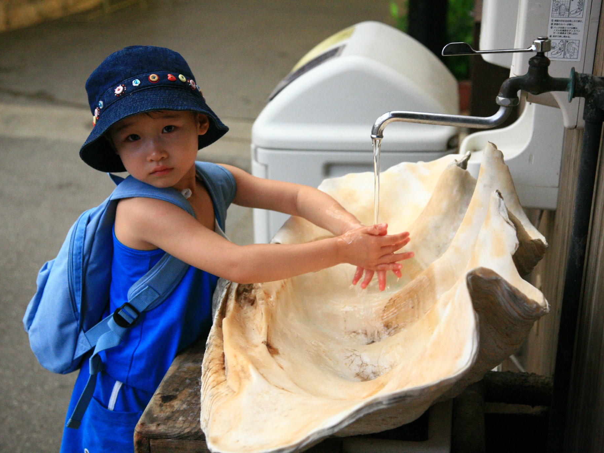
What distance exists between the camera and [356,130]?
2141 mm

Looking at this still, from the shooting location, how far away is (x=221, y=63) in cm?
744

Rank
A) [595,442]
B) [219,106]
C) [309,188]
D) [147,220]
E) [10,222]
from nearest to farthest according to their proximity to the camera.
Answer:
[595,442]
[147,220]
[309,188]
[10,222]
[219,106]

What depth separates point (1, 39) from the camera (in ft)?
27.0

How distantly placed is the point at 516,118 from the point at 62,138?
380 centimetres

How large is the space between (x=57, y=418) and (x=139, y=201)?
4.83 feet

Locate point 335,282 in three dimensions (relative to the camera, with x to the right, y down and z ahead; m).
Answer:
(0.08, 0.13, 1.42)

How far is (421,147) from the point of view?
2137 millimetres

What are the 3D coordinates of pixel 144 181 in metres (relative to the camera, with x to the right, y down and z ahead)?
(-0.32, -0.09, 1.26)

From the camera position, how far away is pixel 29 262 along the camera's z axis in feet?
11.3

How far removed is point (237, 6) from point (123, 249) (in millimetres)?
10309

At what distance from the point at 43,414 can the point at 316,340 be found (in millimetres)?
1604

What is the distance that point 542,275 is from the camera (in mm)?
1928

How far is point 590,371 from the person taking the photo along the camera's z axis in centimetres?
107

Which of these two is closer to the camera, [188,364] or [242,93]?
[188,364]

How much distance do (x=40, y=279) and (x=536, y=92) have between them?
1097mm

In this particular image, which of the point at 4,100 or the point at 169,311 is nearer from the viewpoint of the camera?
the point at 169,311

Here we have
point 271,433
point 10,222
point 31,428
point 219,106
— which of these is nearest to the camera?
point 271,433

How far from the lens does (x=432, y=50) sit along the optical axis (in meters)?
4.66

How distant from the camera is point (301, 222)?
148 cm

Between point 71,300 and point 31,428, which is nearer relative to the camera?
point 71,300

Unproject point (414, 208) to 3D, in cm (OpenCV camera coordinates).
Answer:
(27, -4, 151)

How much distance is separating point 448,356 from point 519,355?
1.68 metres
